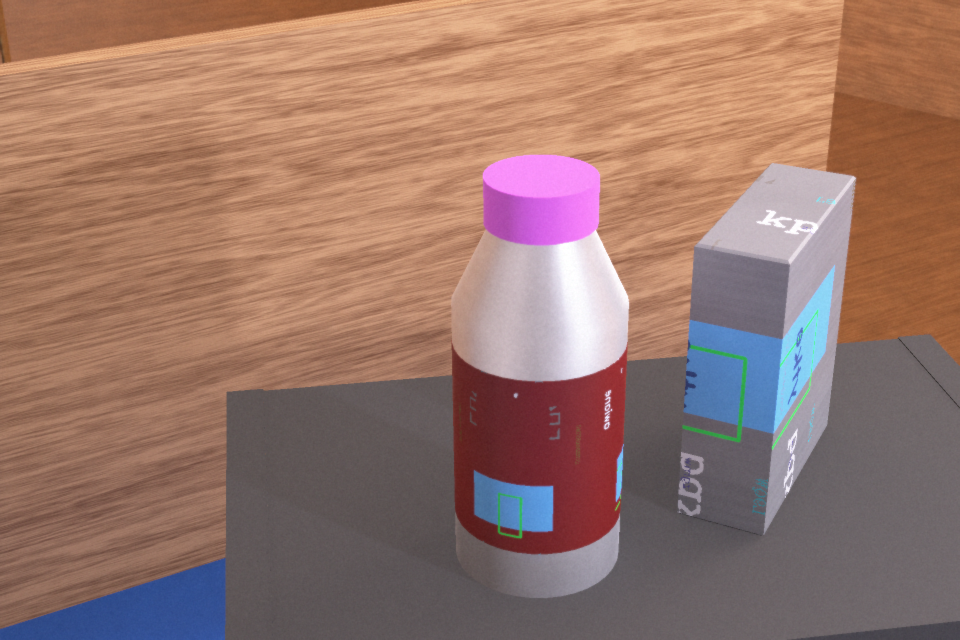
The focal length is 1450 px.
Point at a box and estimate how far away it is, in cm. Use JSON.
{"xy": [762, 344], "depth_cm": 40.3}
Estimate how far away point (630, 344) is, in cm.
99.1
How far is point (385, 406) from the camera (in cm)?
50.0
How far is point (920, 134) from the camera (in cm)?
338.9
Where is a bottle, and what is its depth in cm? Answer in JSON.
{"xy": [539, 385], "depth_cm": 37.4}
